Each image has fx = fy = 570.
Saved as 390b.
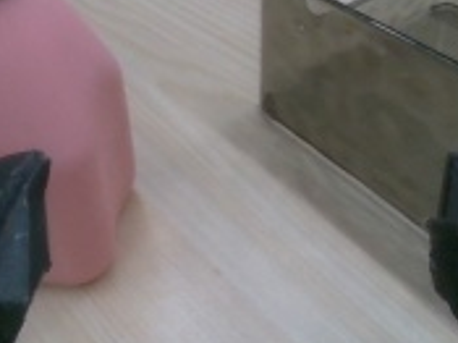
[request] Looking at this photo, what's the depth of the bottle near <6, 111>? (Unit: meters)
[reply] Approx. 0.152 m
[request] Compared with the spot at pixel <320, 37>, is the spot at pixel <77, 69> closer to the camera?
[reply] Yes
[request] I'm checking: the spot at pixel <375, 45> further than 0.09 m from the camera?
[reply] Yes
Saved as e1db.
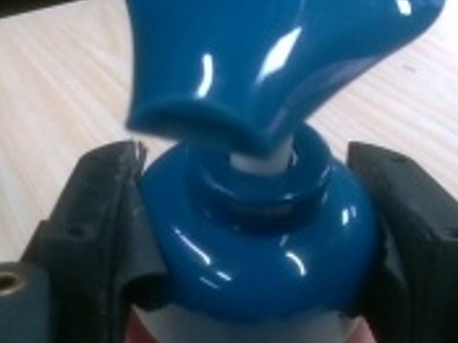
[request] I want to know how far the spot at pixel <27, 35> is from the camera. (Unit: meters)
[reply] Approx. 0.367 m
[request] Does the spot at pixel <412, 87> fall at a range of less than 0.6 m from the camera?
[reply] Yes
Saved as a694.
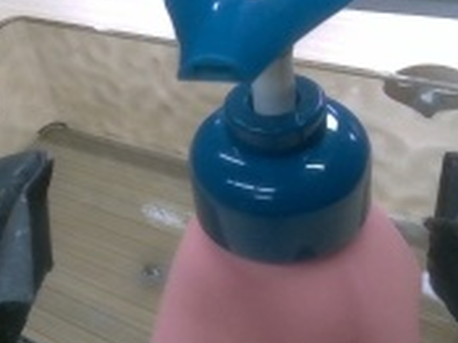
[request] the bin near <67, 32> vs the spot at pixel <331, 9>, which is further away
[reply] The bin near <67, 32>
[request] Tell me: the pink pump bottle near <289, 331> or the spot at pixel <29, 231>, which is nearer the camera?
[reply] The spot at pixel <29, 231>
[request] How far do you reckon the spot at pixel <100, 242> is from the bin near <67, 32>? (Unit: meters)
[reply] Approx. 0.112 m
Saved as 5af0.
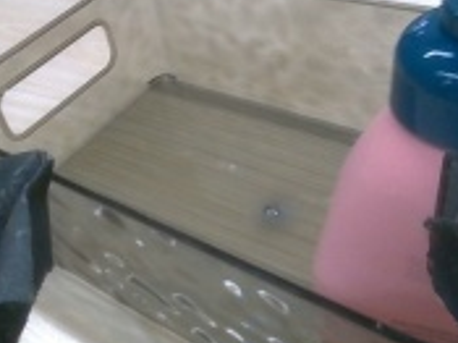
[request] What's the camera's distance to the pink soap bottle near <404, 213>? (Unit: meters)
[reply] Approx. 0.136 m
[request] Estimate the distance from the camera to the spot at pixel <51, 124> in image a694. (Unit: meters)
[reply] Approx. 0.348 m
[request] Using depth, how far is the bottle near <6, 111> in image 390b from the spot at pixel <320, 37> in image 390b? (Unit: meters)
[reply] Approx. 0.121 m
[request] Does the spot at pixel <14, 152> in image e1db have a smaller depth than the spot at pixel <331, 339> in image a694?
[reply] No
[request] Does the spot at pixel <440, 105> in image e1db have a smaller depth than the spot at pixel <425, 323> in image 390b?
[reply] No
